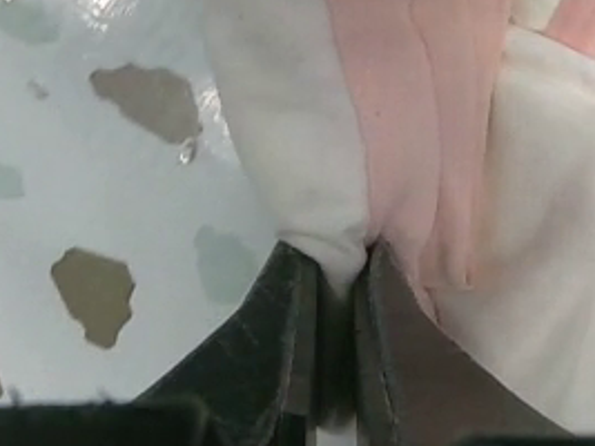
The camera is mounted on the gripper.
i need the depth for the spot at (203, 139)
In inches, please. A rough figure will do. The camera is 6 inches from the spot at (203, 139).
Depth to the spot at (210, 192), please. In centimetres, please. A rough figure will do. The depth is 16 centimetres.
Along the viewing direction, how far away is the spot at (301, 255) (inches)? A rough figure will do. It's roughly 5 inches from the lens.
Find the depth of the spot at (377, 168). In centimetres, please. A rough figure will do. Its depth is about 13 centimetres.
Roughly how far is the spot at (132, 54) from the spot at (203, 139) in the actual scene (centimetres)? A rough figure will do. About 2 centimetres apart.
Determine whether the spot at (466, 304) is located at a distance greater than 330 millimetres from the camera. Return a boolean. False
